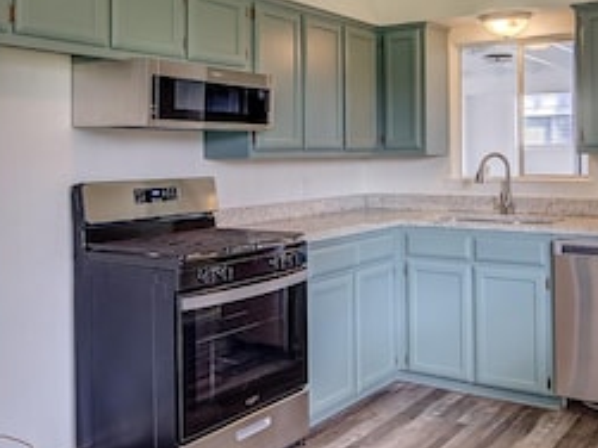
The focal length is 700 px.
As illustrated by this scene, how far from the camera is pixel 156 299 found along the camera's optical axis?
280cm

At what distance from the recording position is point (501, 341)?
378 centimetres

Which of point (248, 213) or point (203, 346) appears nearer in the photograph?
point (203, 346)

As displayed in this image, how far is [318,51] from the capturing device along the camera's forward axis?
13.0ft

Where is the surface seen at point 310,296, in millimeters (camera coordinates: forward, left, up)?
(3412, -69, -331)

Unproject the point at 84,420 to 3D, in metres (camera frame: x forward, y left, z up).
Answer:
(3.17, 0.89, -0.81)

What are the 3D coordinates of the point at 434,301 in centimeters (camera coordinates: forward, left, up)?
(400, -78, -42)

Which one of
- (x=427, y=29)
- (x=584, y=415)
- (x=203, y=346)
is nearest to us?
(x=203, y=346)

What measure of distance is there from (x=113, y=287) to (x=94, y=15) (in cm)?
109

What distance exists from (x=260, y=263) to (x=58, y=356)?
3.04ft

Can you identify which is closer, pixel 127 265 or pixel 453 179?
pixel 127 265

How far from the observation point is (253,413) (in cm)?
306

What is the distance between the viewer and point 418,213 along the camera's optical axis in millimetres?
4505

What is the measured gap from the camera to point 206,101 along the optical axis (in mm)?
3134

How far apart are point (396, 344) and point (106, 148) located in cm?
198

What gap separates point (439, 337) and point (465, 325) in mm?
181

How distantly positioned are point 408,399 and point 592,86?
201cm

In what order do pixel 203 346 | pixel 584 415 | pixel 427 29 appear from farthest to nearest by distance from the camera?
pixel 427 29, pixel 584 415, pixel 203 346

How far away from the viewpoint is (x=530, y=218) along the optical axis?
416cm

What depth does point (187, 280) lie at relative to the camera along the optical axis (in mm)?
2735

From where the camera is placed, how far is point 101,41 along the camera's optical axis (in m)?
2.79

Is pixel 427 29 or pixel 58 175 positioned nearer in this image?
pixel 58 175

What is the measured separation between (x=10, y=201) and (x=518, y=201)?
294 centimetres
